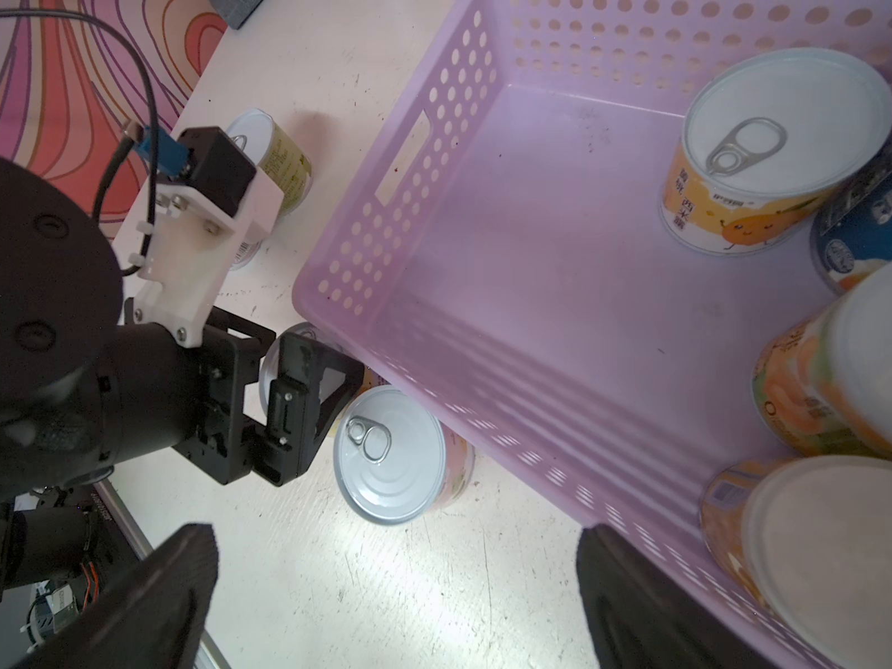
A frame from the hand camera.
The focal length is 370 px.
forward end effector travel left to the shallow lavender perforated plastic basket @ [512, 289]: 20.5 centimeters
jaw tip to the pale-lidded can @ [790, 121] distance: 25.4 centimeters
sideways alignment to the shallow lavender perforated plastic basket: right: 8.0 centimeters
